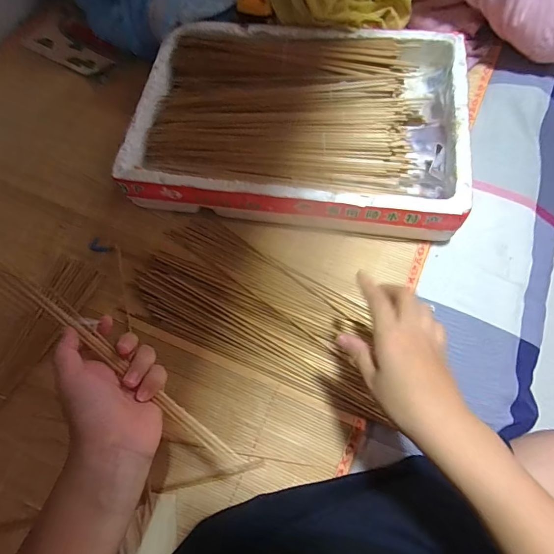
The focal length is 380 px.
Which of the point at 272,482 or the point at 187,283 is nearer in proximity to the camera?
the point at 272,482

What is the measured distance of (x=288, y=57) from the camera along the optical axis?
58.9 cm

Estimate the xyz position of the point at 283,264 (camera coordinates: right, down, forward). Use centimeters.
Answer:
(0.9, -1.7, 53.7)

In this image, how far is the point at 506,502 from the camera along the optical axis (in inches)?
10.21

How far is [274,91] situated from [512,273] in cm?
42.7

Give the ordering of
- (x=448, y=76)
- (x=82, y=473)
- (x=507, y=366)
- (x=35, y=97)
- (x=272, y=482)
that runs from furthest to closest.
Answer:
(x=35, y=97) → (x=448, y=76) → (x=507, y=366) → (x=272, y=482) → (x=82, y=473)

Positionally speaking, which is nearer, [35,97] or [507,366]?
[507,366]

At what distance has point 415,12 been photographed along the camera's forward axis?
0.65 m

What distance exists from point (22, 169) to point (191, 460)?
0.52 meters

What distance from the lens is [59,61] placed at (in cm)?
68.1

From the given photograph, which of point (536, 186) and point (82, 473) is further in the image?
point (536, 186)

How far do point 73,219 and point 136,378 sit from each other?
0.36 m

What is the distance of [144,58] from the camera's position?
2.182ft

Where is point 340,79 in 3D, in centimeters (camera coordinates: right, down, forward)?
(9.5, -29.6, 57.3)

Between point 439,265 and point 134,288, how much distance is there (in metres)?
0.42

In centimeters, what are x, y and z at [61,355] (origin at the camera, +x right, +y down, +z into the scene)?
(-16.8, 6.1, 29.7)

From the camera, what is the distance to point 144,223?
1.870ft

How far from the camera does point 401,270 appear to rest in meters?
0.52

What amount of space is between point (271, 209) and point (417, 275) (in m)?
0.22

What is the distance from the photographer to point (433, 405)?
11.52 inches

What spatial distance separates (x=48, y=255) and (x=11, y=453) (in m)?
0.26

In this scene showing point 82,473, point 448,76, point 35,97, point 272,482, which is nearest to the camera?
point 82,473

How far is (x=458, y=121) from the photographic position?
20.58 inches
